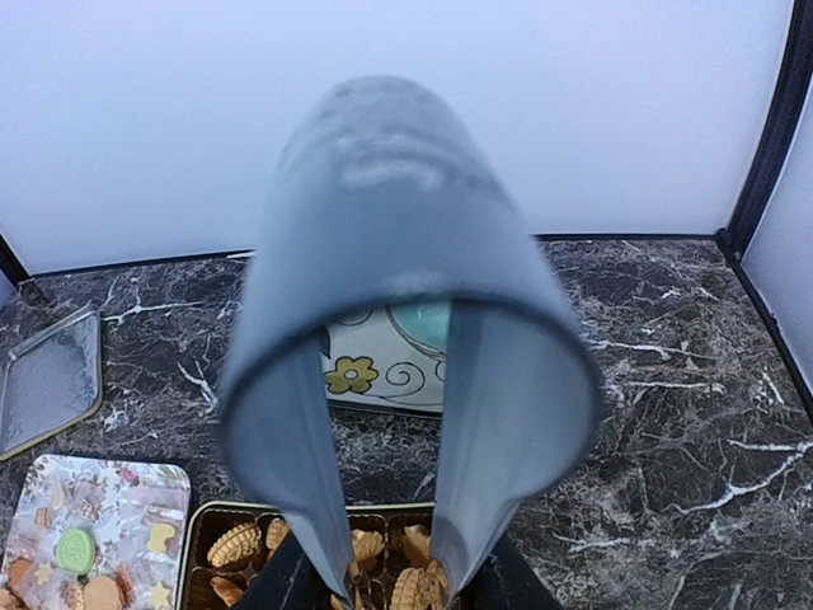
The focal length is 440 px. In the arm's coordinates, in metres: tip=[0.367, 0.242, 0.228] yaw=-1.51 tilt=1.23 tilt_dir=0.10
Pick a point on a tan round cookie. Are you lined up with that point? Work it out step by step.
Tan round cookie: at (103, 587)
Spot straight below the gripper: (424, 598)
Error right in the picture ≈ -0.253 m
Error up in the picture ≈ -0.020 m (measured parallel to the ground, though from here the point appears above the landing spot)
Picture right, in the arm's axes = (cos(yaw), sin(yaw)) = (cos(-1.51), sin(-1.51)) = (0.061, -0.998)
Picture up, in the arm's axes = (-sin(yaw), cos(yaw)) = (0.998, 0.061)
Move = error right × picture right + error up × picture up = -0.253 × (0.061, -0.998) + (-0.020) × (0.998, 0.061) = (-0.035, 0.251) m
New position = tip + move = (0.367, 0.242) + (-0.035, 0.251) = (0.332, 0.493) m
Distance to move = √((-0.035)² + 0.251²) = 0.253 m
Lined up (within 0.02 m)? 0.253 ≥ 0.02, so no
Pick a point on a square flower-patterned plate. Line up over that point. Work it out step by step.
Square flower-patterned plate: at (131, 505)
Spot straight below the gripper: (424, 598)
Error right in the picture ≈ -0.249 m
Error up in the picture ≈ 0.059 m
Picture right, in the arm's axes = (cos(yaw), sin(yaw)) = (cos(-1.51), sin(-1.51)) = (0.061, -0.998)
Picture up, in the arm's axes = (-sin(yaw), cos(yaw)) = (0.998, 0.061)
Move = error right × picture right + error up × picture up = -0.249 × (0.061, -0.998) + 0.059 × (0.998, 0.061) = (0.044, 0.252) m
New position = tip + move = (0.367, 0.242) + (0.044, 0.252) = (0.411, 0.494) m
Distance to move = √(0.044² + 0.252²) = 0.256 m
Lined up before the move (within 0.02 m)? 0.256 ≥ 0.02, so no
